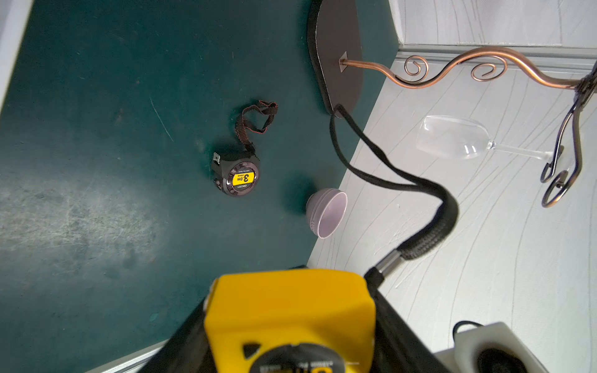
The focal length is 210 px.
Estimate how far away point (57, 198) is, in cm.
18.6
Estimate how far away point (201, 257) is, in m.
0.33
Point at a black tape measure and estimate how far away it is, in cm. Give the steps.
Location: (235, 167)
Opposite edges: (228, 195), (252, 104)
Apparent span = sqrt((252 - 228)^2 + (195 - 104)^2) = 94 px
Actual span ≈ 12.3 cm
Distance from the camera = focal length * actual span / apparent span = 210 * 12.3 / 94 = 27.5 cm
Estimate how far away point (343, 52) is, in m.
0.37
